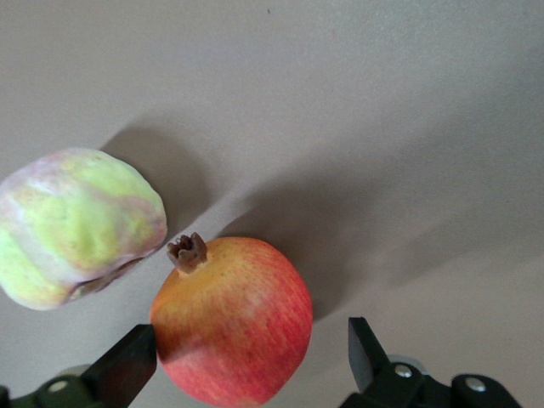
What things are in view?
A pomegranate, a pale green and pinkish roundish object, and black gripper fingers on a plain surface.
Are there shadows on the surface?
Yes, there are.
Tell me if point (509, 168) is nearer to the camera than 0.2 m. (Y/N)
Y.
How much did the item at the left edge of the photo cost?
Can't tell from the photo.
